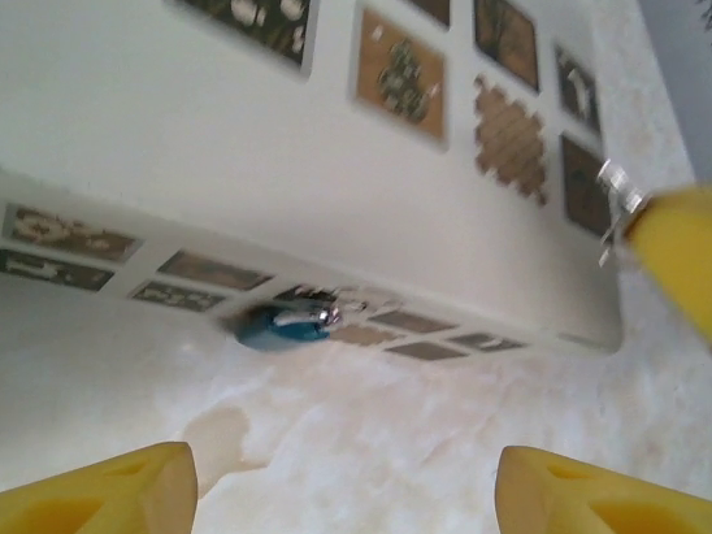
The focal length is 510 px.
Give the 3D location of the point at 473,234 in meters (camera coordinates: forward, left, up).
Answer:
(0.157, -0.036, 0.010)

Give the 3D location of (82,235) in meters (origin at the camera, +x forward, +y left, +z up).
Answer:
(0.116, 0.063, 0.007)

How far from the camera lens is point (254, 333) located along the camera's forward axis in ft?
0.592

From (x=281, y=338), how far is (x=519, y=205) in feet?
0.303

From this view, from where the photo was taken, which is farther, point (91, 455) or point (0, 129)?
point (91, 455)

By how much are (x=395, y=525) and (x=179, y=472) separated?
158 mm

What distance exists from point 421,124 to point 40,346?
13.4 centimetres

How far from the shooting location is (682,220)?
138 mm

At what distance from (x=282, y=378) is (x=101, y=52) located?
0.134 meters

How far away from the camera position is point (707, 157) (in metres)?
0.606

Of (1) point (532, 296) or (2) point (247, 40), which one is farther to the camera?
(1) point (532, 296)

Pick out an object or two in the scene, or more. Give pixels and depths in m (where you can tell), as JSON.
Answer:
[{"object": "cream box", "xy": [196, 125], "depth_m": 0.109}, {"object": "padlock", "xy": [283, 326], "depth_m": 0.168}, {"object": "key", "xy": [617, 196]}]

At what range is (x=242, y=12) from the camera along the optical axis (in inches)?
4.89

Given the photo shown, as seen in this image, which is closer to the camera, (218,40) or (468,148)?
(218,40)

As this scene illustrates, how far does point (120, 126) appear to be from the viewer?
3.89 inches

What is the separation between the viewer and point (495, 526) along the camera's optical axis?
249mm

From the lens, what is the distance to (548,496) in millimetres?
72

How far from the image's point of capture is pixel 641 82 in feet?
1.752
